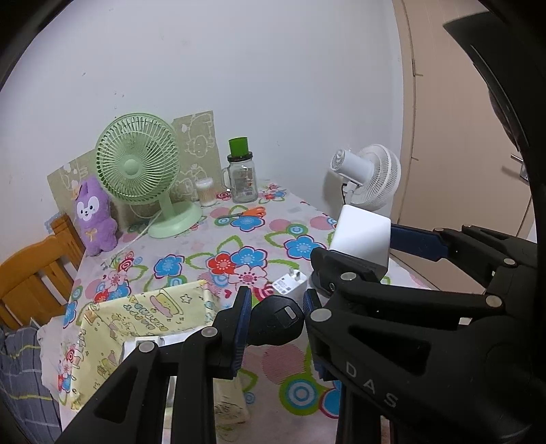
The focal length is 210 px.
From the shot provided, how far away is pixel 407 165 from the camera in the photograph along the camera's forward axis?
103.2 cm

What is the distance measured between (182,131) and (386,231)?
0.634 metres

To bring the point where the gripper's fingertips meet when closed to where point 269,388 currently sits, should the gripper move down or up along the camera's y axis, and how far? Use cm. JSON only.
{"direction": "down", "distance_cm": 14.9}

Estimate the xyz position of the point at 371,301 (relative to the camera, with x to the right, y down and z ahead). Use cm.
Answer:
(3.6, 2.3, 7.1)

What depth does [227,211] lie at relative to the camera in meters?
0.576

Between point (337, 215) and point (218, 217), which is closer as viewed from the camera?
point (218, 217)

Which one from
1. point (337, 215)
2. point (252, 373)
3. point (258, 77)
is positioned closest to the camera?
point (252, 373)

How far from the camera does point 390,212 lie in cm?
128.6

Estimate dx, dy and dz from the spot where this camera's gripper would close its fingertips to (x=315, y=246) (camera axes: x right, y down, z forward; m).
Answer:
(0.082, -0.019, 0.296)

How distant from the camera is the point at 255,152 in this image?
0.695 meters

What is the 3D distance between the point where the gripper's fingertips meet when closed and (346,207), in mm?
78

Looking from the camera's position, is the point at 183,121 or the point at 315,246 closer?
the point at 315,246

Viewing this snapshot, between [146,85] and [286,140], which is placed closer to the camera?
[146,85]

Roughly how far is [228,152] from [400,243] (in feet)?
2.100

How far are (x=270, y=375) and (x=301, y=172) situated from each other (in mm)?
760

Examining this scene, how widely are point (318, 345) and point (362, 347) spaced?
0.020 metres

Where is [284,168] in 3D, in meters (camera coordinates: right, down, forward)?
(0.035, -0.272, 0.783)

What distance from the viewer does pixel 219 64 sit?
46.6 cm

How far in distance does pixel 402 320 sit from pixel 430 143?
1230 millimetres

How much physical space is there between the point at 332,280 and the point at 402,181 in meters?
1.327

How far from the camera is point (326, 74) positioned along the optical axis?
0.636 m

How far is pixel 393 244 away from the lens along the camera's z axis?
13.9cm

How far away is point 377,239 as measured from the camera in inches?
4.89

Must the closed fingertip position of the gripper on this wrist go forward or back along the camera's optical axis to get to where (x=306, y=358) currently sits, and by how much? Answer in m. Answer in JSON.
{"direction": "forward", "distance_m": 0.110}

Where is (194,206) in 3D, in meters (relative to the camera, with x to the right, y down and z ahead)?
(-0.237, -0.096, 0.583)

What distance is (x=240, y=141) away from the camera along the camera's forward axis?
0.519 m

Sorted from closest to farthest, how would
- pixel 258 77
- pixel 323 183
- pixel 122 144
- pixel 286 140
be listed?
pixel 122 144 < pixel 258 77 < pixel 286 140 < pixel 323 183
